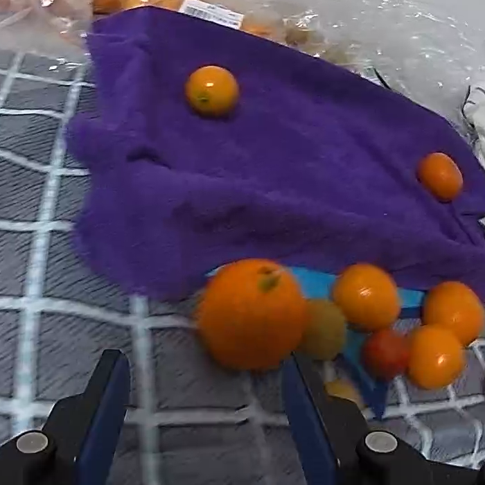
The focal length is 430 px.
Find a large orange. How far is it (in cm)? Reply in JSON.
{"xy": [253, 311], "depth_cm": 14.5}
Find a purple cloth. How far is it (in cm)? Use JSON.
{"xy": [307, 177], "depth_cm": 26.2}
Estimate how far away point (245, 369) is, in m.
0.153
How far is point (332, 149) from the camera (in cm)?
30.1
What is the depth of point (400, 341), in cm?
18.0
